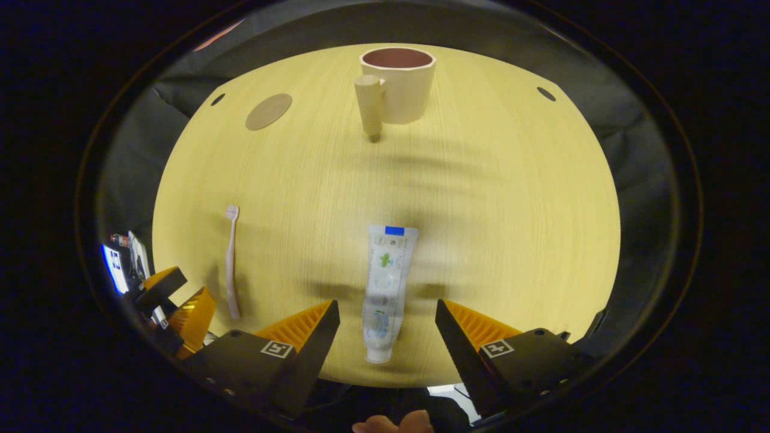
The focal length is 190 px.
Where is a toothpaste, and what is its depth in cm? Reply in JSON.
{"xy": [383, 288], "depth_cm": 17.5}
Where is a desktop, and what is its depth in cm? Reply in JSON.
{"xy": [511, 210], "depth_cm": 19.6}
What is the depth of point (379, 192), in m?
0.21
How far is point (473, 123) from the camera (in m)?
0.22
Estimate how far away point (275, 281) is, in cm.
19.0
